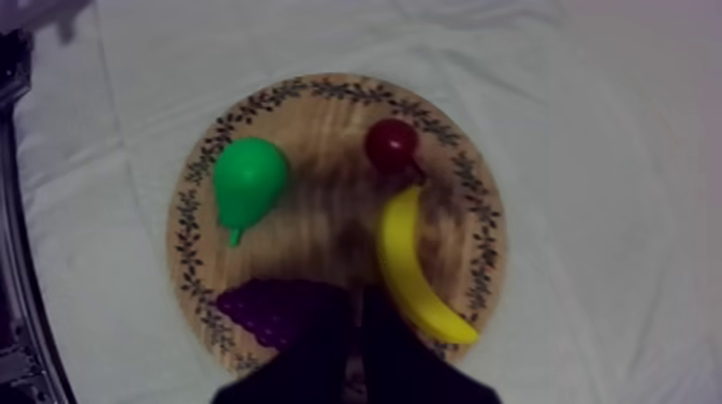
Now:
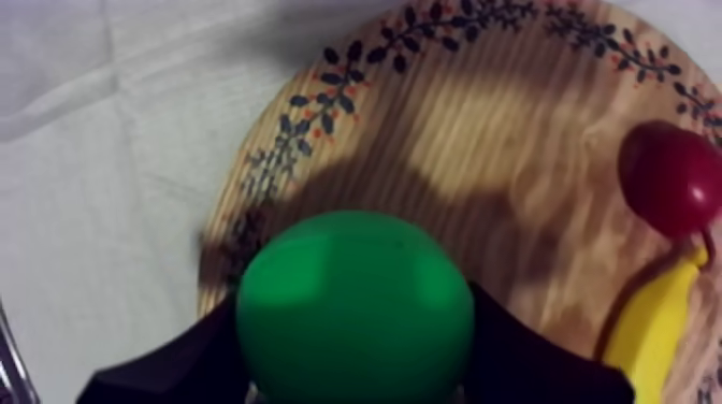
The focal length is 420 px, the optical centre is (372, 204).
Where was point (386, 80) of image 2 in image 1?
[243, 128]
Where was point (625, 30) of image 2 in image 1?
[355, 83]
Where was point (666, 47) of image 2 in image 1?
[381, 85]
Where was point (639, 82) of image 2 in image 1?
[366, 105]
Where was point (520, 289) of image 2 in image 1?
[318, 213]
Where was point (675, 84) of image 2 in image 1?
[389, 101]
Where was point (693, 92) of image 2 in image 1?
[402, 102]
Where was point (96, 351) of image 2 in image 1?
[103, 290]
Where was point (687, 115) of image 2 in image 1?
[400, 114]
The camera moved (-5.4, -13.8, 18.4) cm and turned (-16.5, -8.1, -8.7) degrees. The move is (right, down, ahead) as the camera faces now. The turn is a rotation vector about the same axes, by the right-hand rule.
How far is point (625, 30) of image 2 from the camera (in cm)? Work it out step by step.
Match in image 1: (355, 83)
Lens distortion: too large to triangulate
Depth by eye: about 15.2 cm
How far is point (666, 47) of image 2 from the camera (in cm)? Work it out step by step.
Match in image 1: (381, 85)
Lens distortion: too large to triangulate
Depth by eye: about 15.2 cm
